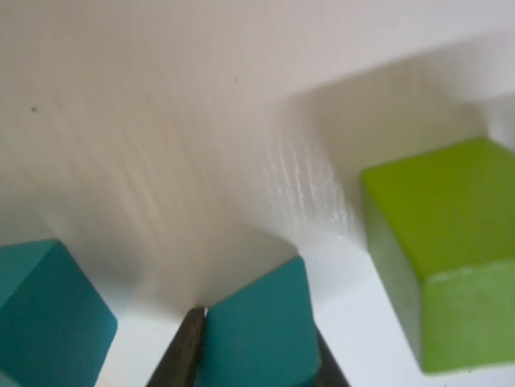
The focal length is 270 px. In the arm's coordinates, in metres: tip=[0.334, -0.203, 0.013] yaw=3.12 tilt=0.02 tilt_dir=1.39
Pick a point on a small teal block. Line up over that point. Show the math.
Small teal block: at (256, 339)
Going straight down, the gripper lands at: (248, 317)
Gap right in the picture ≈ 0.003 m
Gap up in the picture ≈ 0.019 m (as if seen from straight overhead; perspective puts the point's pixel below the landing spot)
Picture right, in the arm's axes = (cos(yaw), sin(yaw)) = (cos(3.12), sin(3.12)) = (-1.000, 0.022)
Picture up, in the arm's axes = (-sin(yaw), cos(yaw)) = (-0.022, -1.000)
Move = gap right × picture right + gap up × picture up = 0.003 × (-1.000, 0.022) + 0.019 × (-0.022, -1.000) = (-0.003, -0.019) m
Target = tip + move = (0.334, -0.203) + (-0.003, -0.019) = (0.331, -0.222) m
Length of the move = √((-0.003)² + (-0.019)²) = 0.019 m
Already lined up (within 0.02 m)? 0.019 < 0.02, so yes
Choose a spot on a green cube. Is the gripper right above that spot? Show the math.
Green cube: at (491, 245)
Going straight down, the gripper lands at: (248, 317)
Gap right in the picture ≈ 0.038 m
Gap up in the picture ≈ 0.060 m
Picture right, in the arm's axes = (cos(yaw), sin(yaw)) = (cos(3.12), sin(3.12)) = (-1.000, 0.022)
Picture up, in the arm's axes = (-sin(yaw), cos(yaw)) = (-0.022, -1.000)
Move = gap right × picture right + gap up × picture up = 0.038 × (-1.000, 0.022) + 0.060 × (-0.022, -1.000) = (-0.039, -0.059) m
Target = tip + move = (0.334, -0.203) + (-0.039, -0.059) = (0.295, -0.262) m
Length of the move = √((-0.039)² + (-0.059)²) = 0.071 m
Lined up (within 0.02 m)? 0.071 ≥ 0.02, so no
